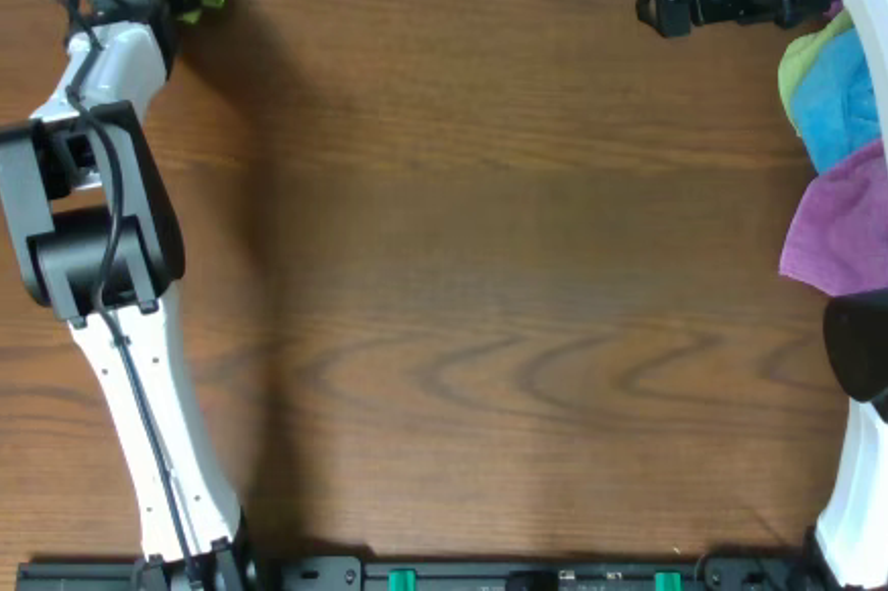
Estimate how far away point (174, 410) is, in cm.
65.4
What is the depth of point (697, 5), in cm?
61.7
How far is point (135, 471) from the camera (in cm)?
65.7
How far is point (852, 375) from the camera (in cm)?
54.4
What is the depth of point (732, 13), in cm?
62.2
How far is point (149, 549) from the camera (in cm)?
67.0
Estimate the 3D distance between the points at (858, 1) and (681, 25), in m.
0.17
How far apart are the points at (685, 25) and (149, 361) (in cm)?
43.5
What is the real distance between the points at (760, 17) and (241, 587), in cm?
55.1
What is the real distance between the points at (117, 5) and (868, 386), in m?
0.69
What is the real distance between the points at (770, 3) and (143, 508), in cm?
55.8
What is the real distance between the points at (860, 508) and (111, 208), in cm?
53.6
